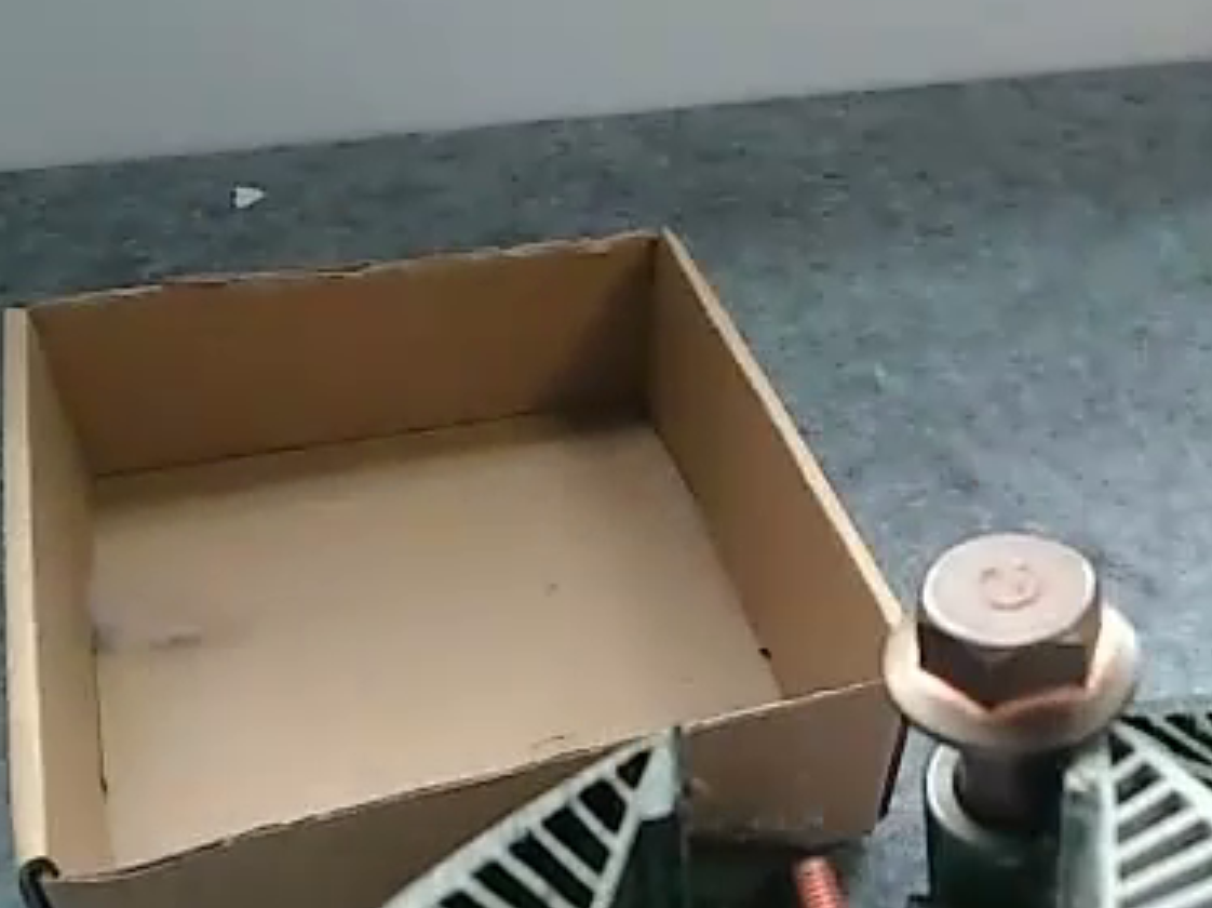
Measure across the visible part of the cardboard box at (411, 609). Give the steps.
Real span ≈ 14.4 cm
Endpoints: (10, 676), (857, 535)
Span in the image = √((857 − 10)² + (676 − 535)²) = 859 px
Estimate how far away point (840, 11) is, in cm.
52.3
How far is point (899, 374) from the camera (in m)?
0.394
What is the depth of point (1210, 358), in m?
0.412
